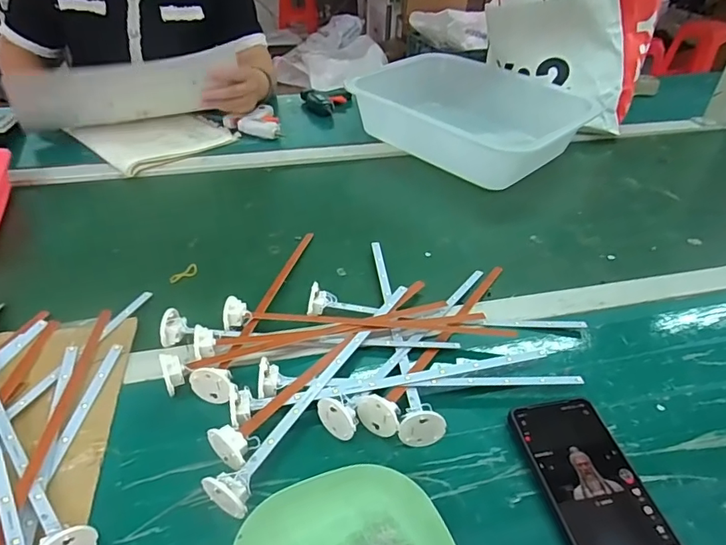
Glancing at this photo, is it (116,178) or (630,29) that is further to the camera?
(630,29)

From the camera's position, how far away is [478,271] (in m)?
0.61

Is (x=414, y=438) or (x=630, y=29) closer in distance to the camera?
(x=414, y=438)

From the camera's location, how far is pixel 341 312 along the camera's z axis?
1.740 ft

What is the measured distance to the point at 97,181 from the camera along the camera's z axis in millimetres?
780

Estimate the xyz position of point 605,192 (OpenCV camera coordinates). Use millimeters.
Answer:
(392, -129, 801)

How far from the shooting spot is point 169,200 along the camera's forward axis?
732 mm

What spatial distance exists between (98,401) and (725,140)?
4.202 feet

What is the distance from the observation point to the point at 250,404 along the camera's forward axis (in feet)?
1.35

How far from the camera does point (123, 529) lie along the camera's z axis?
35.5 cm

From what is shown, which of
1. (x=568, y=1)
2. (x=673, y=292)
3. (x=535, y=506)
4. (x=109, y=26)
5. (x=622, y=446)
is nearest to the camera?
(x=535, y=506)

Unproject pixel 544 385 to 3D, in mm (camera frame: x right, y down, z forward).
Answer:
(170, 105, 460)

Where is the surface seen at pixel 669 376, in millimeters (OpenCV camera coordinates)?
(301, 102, 484)

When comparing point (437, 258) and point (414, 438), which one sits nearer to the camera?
point (414, 438)

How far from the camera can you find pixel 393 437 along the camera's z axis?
41.4cm

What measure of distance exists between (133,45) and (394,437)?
1040mm

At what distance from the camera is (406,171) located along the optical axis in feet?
2.70

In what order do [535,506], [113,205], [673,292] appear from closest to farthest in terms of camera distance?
[535,506] < [673,292] < [113,205]

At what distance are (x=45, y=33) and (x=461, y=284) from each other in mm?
1112

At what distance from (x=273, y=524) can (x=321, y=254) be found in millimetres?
352

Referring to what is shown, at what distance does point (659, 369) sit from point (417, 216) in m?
0.35

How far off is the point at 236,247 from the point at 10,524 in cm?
38.3

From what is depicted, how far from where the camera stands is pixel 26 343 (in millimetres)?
490
